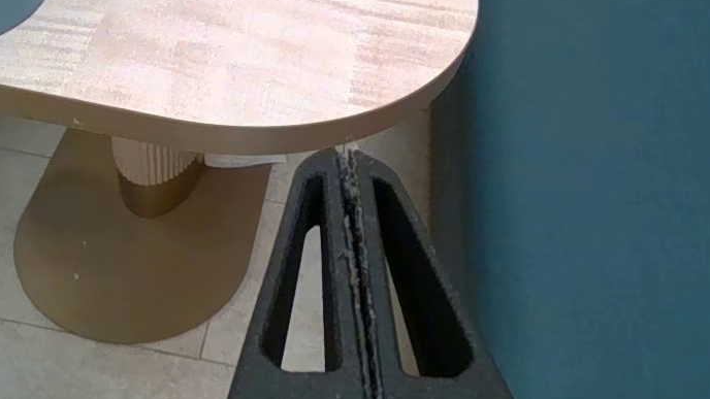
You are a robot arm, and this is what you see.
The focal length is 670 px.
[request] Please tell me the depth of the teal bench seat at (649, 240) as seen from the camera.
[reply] 71.6 cm
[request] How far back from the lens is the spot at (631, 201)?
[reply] 74.4 cm
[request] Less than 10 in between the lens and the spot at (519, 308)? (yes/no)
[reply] no
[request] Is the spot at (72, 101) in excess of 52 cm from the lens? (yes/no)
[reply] no
